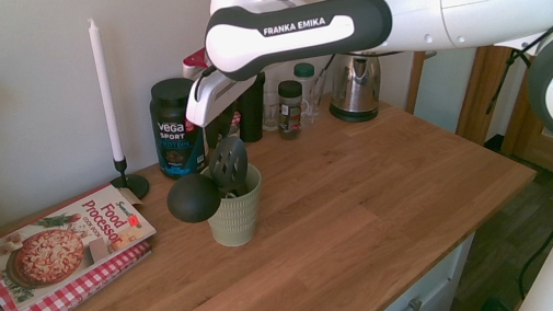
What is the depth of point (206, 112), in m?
0.701
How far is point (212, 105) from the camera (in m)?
0.715
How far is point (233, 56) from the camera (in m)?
0.558
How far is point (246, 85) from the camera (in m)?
0.825
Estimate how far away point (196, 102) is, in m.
0.695
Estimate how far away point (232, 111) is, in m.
0.831
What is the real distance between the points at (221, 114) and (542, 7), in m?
0.516
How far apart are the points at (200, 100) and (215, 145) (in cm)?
15.8
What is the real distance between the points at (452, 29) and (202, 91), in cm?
37.8
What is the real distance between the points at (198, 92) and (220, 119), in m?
0.122
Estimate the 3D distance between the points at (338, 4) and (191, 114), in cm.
32.9
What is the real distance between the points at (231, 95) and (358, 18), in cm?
35.2
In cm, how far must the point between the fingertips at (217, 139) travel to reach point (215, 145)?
2.6
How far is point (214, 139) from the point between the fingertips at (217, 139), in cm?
3.3
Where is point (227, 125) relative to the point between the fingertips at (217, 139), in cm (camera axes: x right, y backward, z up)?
2.0, 1.0, 2.8
